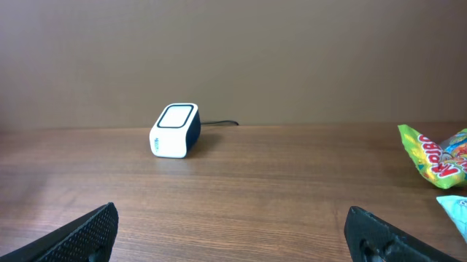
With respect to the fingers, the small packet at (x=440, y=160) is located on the right.
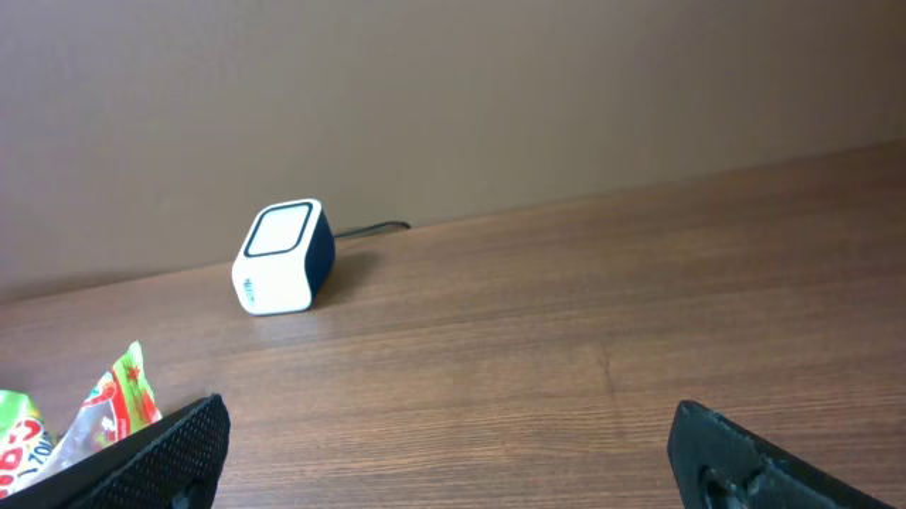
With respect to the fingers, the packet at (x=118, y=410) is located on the left.
